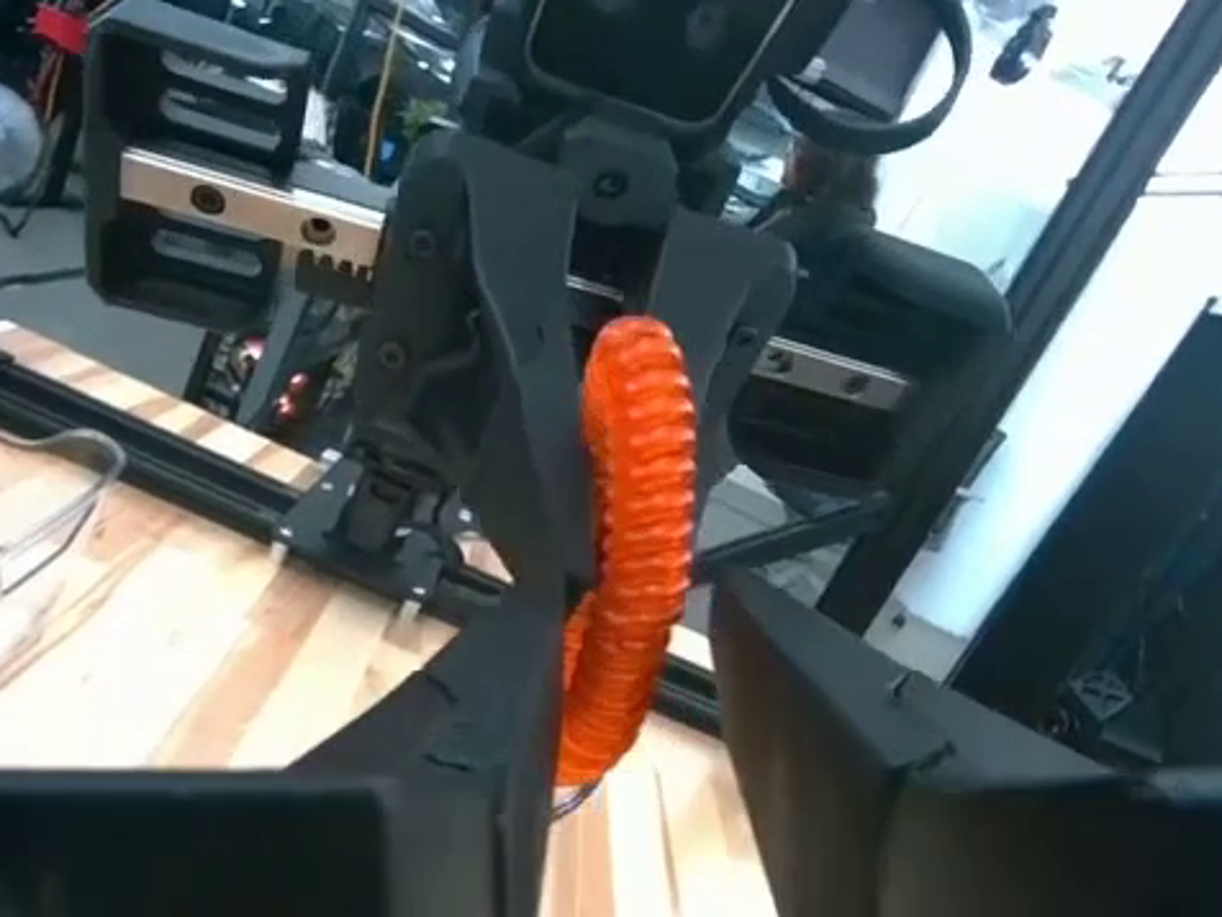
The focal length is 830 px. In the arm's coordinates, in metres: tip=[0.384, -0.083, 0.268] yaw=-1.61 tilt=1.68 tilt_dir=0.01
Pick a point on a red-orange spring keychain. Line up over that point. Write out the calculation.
Red-orange spring keychain: pixel (640, 394)
Going straight down, the gripper lands at: (606, 684)
Gap right in the image ≈ -0.012 m (as if seen from straight overhead; perspective puts the point's pixel right of the landing spot)
Gap up in the image ≈ 0.006 m
Image right, in the arm's axes = (cos(yaw), sin(yaw)) = (cos(-1.61), sin(-1.61)) = (-0.039, -0.999)
Image up, in the arm's axes = (-sin(yaw), cos(yaw)) = (0.999, -0.039)
Move = gap right · image right + gap up · image up = -0.012 · (-0.039, -0.999) + 0.006 · (0.999, -0.039) = (0.006, 0.012) m
New position = tip + move = (0.384, -0.083) + (0.006, 0.012) = (0.390, -0.071) m
Length of the move = √(0.006² + 0.012²) = 0.013 m
Lined up to begin with (within 0.02 m)? 0.013 < 0.02, so yes
